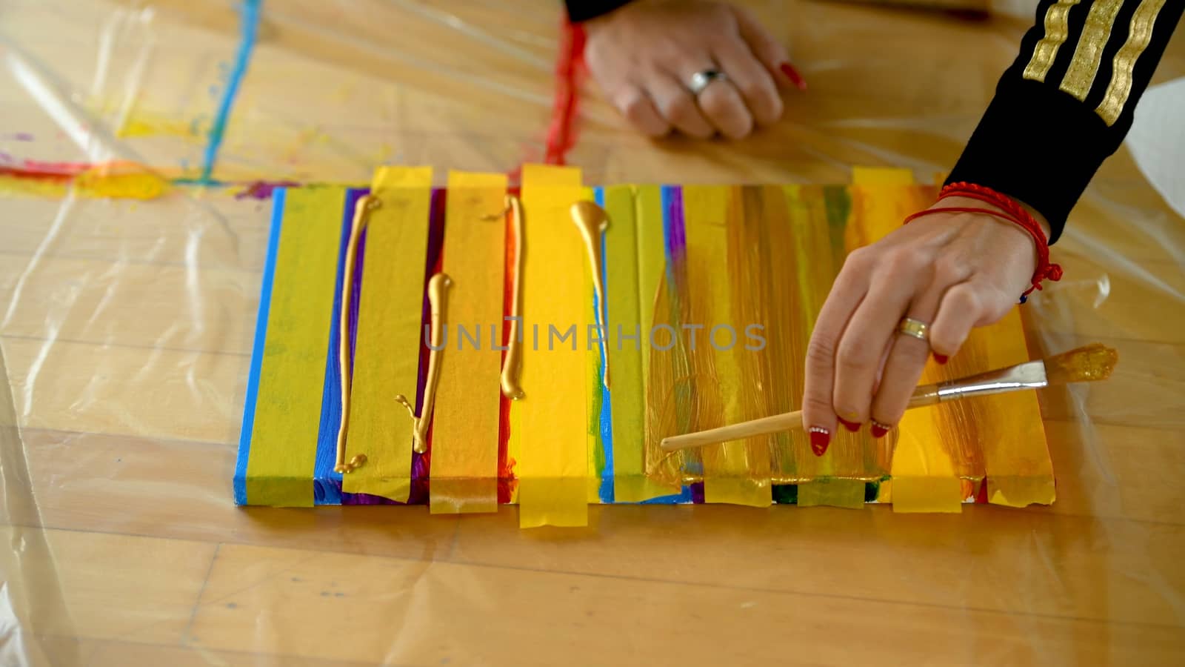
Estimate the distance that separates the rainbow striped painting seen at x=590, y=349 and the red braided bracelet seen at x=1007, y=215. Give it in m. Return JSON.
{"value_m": 0.206}

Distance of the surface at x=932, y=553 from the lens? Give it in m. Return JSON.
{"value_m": 0.693}

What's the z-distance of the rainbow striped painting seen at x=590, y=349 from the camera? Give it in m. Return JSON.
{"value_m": 0.741}

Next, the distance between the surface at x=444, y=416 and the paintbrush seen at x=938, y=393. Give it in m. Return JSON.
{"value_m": 0.228}

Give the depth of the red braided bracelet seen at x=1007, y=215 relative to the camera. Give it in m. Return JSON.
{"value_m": 0.660}

